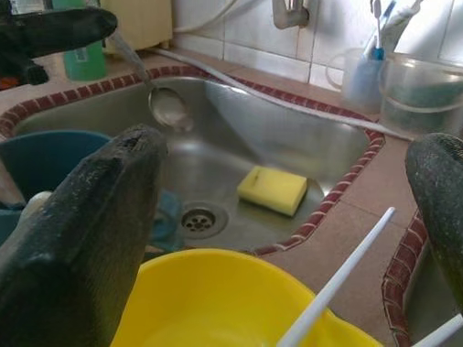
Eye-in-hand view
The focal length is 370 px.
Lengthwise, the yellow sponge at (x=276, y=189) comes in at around 0.096 metres.
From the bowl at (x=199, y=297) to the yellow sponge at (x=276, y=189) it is 0.395 metres.
